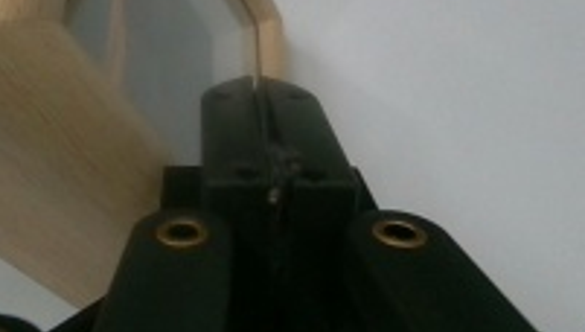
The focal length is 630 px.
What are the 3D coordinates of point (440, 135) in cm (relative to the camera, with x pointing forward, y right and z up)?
(20.7, 4.5, 1.0)

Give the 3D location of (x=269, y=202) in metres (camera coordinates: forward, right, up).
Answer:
(0.080, -0.003, -0.004)

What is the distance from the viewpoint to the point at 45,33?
61 mm

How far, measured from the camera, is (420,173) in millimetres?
198

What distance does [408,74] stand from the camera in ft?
0.726

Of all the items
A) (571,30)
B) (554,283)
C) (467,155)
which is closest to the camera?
(554,283)

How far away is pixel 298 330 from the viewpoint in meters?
0.085

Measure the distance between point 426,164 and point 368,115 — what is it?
0.025m

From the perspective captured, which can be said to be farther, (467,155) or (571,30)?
(571,30)

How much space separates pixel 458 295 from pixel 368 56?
0.548ft

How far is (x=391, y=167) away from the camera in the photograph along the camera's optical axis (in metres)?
0.199

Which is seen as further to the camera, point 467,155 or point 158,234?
point 467,155

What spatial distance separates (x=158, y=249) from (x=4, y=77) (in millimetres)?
24

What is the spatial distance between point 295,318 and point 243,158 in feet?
0.071

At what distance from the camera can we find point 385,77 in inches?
8.67

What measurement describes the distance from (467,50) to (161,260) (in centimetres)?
18.5

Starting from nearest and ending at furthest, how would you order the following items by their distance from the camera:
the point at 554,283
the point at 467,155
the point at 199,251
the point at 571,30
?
the point at 199,251
the point at 554,283
the point at 467,155
the point at 571,30

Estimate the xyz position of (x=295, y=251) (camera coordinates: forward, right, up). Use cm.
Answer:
(8.2, 0.0, -1.1)

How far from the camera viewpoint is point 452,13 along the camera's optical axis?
24.0 centimetres

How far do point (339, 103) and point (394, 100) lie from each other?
0.059 feet

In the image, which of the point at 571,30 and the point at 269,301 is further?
the point at 571,30

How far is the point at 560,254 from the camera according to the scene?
0.185m

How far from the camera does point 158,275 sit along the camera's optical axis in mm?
64
